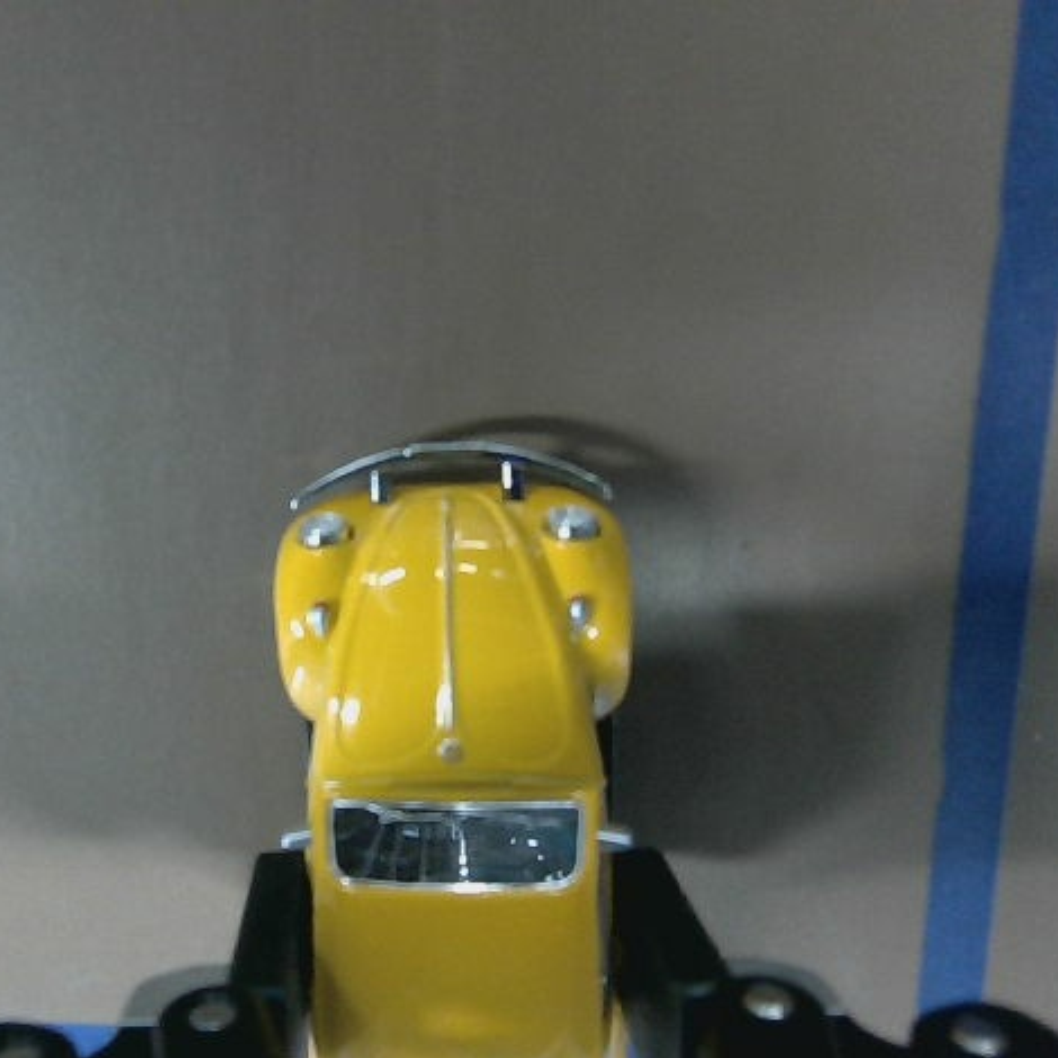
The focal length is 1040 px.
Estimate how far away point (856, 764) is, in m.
0.162
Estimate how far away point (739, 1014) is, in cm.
11.0
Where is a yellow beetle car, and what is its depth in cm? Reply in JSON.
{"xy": [451, 575], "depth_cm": 13.1}
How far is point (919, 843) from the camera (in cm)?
16.4
